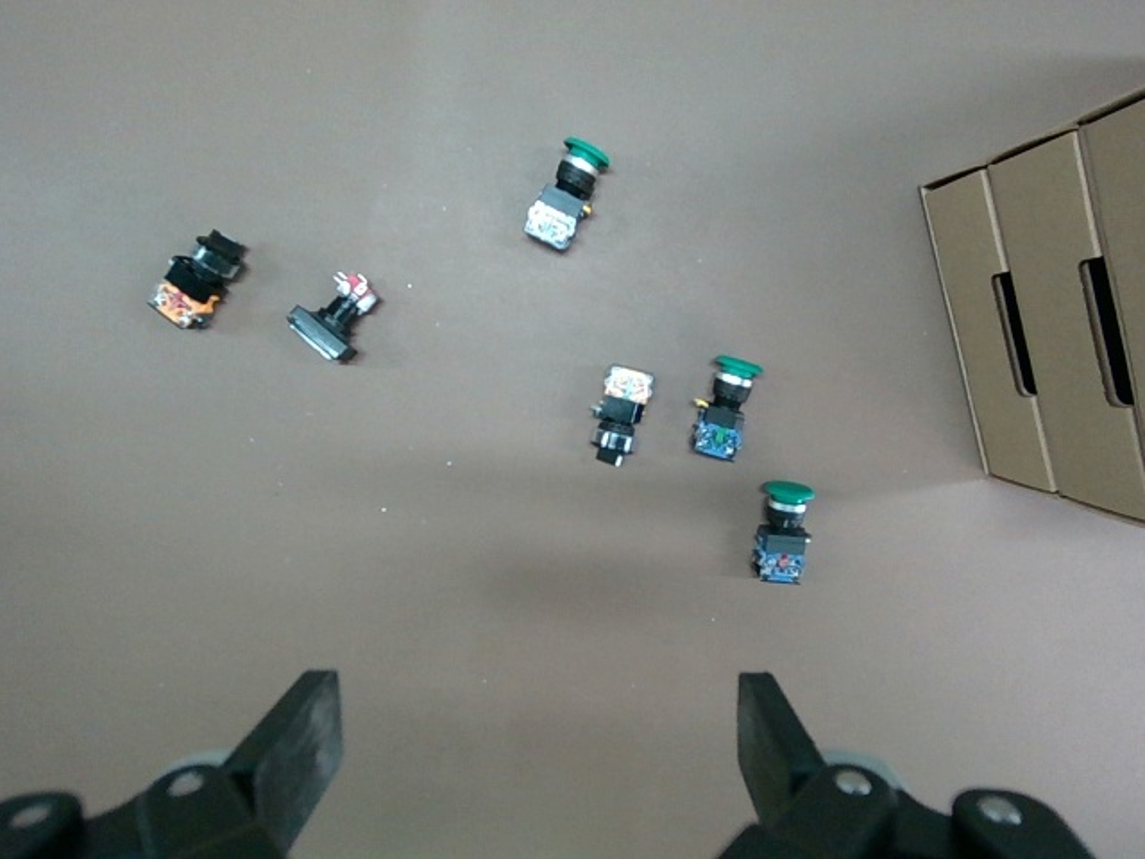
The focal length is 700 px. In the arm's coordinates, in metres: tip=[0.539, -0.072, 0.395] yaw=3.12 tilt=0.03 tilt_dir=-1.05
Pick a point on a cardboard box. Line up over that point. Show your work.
Cardboard box: pixel (1047, 215)
Going straight down, the gripper lands at: (566, 460)
Gap right in the image ≈ 0.297 m
Gap up in the image ≈ 0.162 m
Image right, in the arm's axes = (cos(yaw), sin(yaw)) = (cos(3.12), sin(3.12)) = (-1.000, 0.022)
Image up, in the arm's axes = (-sin(yaw), cos(yaw)) = (-0.022, -1.000)
Move = gap right * image right + gap up * image up = 0.297 * (-1.000, 0.022) + 0.162 * (-0.022, -1.000) = (-0.301, -0.155) m
Target = tip + move = (0.539, -0.072) + (-0.301, -0.155) = (0.238, -0.227) m
Distance to move = sqrt((-0.301)^2 + (-0.155)^2) = 0.339 m
Lined up to begin with (within 0.02 m)? 0.339 >= 0.02, so no
